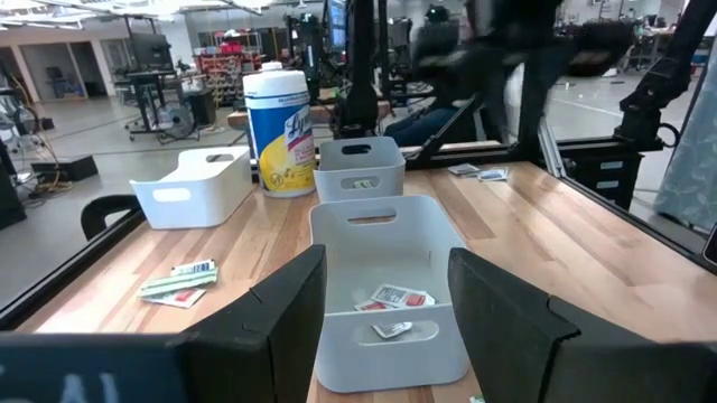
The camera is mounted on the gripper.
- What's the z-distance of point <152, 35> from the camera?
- 426.6 cm.
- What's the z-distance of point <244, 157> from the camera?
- 72.6 cm.
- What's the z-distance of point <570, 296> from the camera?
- 36.3 cm.
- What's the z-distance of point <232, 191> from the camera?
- 65.6 cm.
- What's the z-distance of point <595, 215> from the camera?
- 52.5 cm.
